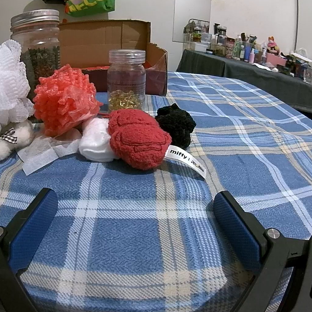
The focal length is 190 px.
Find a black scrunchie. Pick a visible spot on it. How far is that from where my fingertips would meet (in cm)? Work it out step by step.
Where the fingertips would meet: pixel (136, 190), depth ≈ 12.9 cm
Black scrunchie: pixel (176, 122), depth ≈ 15.5 cm
Ahead = object depth - fingertip depth = 15.5 - 12.9 = 2.6 cm
Right of the fingertips ≈ 3.4 cm
Down from the fingertips ≈ -5.0 cm
Distance = √(ahead² + right² + down²) = √(2.6² + 3.4² + (-5.0)²) = 6.6 cm
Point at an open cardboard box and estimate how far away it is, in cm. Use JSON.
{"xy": [112, 44], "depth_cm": 47.9}
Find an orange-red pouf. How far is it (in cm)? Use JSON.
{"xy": [66, 102], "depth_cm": 12.7}
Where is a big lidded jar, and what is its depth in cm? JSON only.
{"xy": [37, 47], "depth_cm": 15.6}
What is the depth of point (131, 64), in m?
0.185
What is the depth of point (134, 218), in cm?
9.8
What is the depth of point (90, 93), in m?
0.160
